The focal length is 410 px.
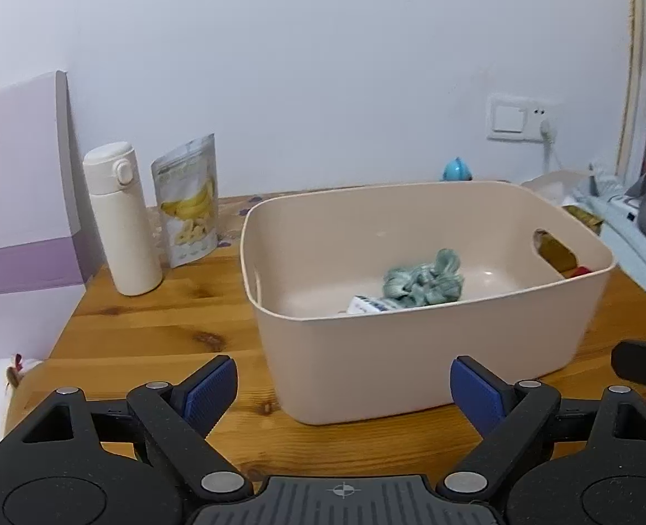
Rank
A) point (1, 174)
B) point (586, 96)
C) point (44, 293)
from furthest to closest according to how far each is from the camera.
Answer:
point (586, 96) → point (44, 293) → point (1, 174)

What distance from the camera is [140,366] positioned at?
1.222ft

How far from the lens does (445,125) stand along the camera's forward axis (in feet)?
2.397

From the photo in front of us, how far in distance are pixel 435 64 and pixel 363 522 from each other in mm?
763

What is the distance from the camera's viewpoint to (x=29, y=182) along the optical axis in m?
0.593

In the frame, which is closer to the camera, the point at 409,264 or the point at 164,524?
the point at 164,524

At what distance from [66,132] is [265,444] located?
2.099 ft

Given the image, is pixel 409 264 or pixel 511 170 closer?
pixel 409 264

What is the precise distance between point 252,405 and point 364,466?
110 mm

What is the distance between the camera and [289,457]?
0.930ft

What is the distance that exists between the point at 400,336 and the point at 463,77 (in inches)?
24.75

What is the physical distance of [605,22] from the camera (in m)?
0.634

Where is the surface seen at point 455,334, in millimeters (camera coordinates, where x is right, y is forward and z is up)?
(84, 252, -46)

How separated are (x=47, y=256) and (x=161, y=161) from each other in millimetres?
375

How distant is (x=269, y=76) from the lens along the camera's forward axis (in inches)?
25.70

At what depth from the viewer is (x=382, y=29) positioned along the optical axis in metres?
0.632

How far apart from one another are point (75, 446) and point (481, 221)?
0.452 metres

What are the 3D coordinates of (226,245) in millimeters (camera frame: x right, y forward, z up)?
(-139, 586, 25)

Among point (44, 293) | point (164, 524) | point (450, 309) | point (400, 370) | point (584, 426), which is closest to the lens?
point (164, 524)

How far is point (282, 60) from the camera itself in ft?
2.106

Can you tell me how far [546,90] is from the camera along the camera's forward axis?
711 millimetres

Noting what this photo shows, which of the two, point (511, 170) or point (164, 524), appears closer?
point (164, 524)

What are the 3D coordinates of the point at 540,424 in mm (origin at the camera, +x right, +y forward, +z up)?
(46, 75, -35)
